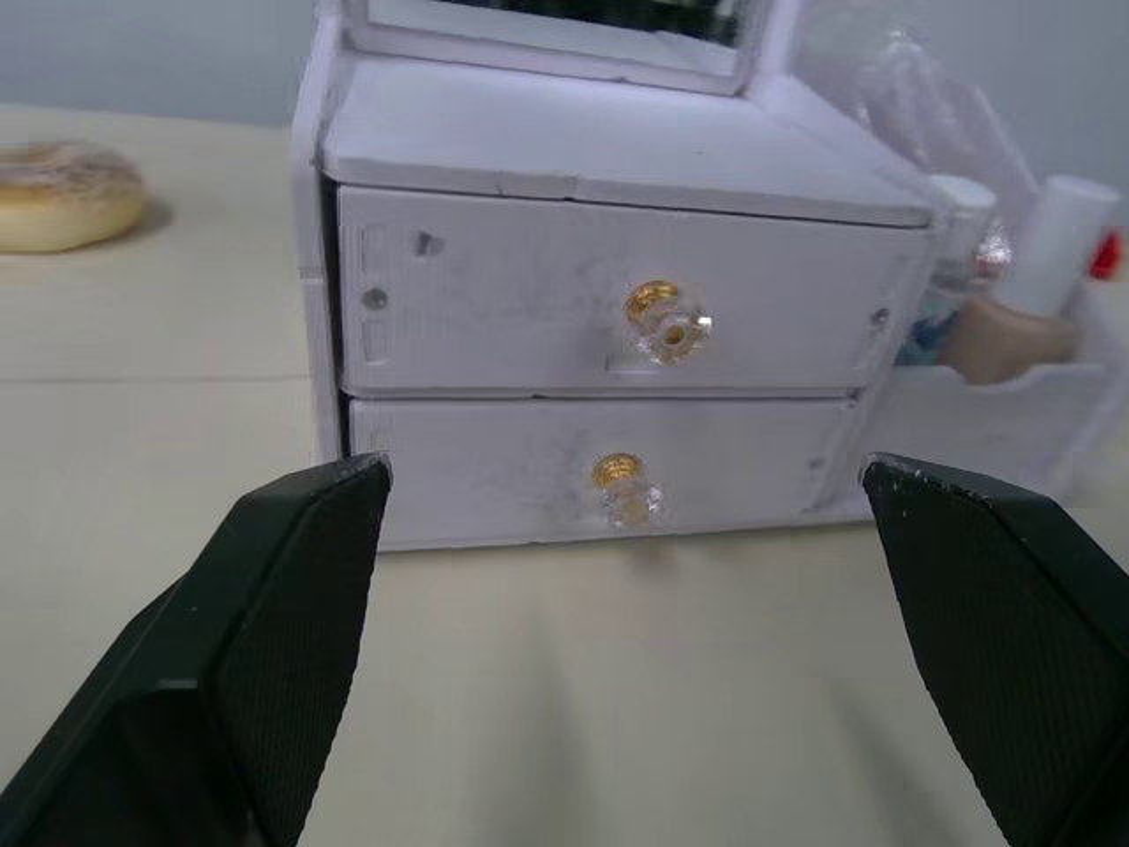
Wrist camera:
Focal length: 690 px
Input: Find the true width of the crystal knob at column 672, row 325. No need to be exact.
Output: The crystal knob at column 672, row 325 measures 2 centimeters across.
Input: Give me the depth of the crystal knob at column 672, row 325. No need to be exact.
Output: In this image, the depth of the crystal knob at column 672, row 325 is roughly 17 centimeters.
